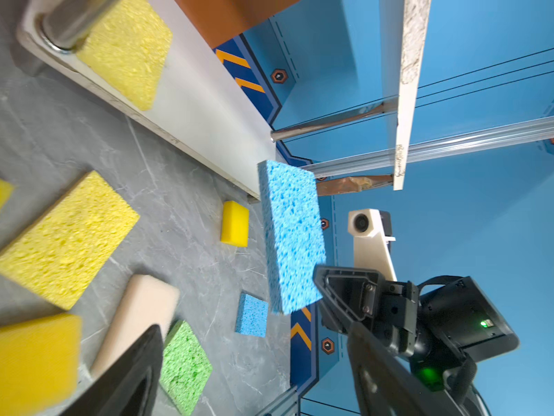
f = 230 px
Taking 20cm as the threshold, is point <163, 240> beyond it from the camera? Yes.
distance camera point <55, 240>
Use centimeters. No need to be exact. 21
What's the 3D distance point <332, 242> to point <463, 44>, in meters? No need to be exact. 0.61
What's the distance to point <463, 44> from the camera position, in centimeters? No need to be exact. 54
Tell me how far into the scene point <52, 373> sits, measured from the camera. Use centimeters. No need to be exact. 20
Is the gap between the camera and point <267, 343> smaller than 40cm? No.
